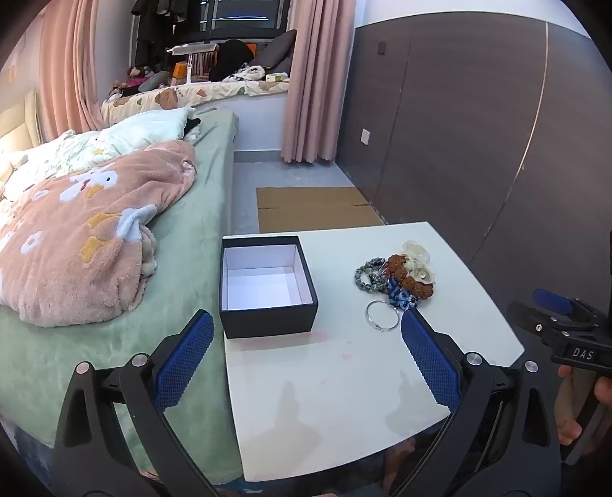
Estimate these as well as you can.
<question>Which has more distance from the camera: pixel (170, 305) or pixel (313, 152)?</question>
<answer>pixel (313, 152)</answer>
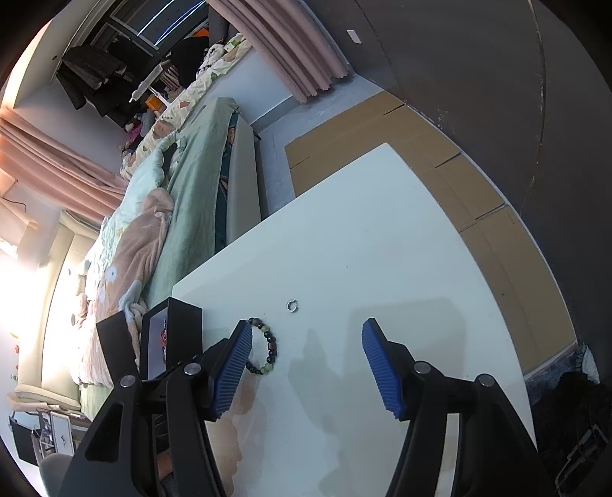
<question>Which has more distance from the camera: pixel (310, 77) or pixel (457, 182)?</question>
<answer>pixel (310, 77)</answer>
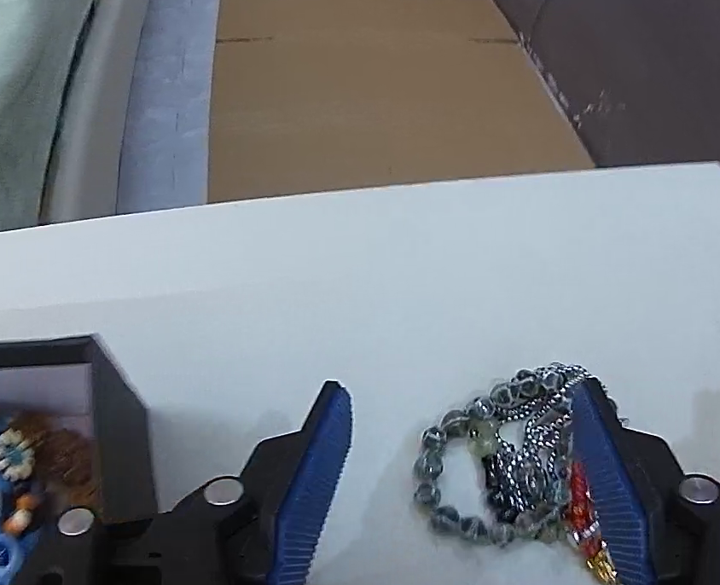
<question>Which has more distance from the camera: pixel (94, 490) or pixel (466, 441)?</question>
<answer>pixel (466, 441)</answer>
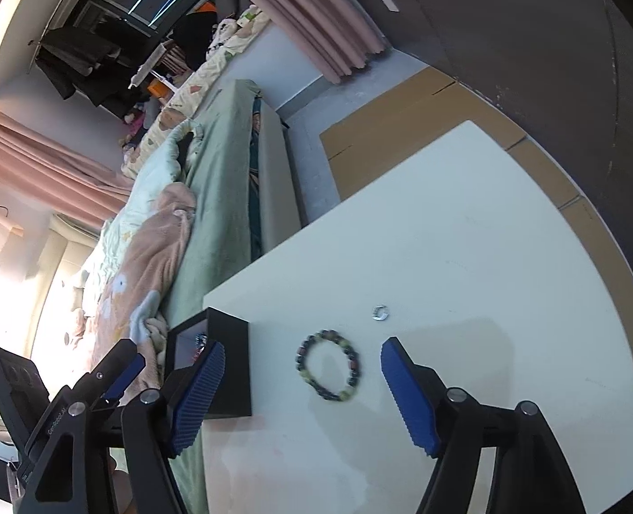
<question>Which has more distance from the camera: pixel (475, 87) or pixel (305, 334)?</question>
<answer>pixel (475, 87)</answer>
